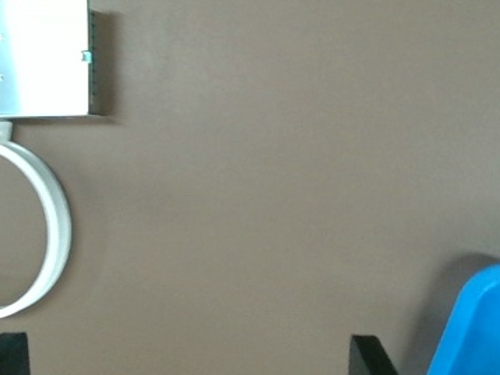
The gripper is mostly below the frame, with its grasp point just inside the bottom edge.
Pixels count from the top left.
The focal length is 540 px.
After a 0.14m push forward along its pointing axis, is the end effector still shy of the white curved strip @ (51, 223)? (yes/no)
Yes.

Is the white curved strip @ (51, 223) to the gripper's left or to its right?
Left.

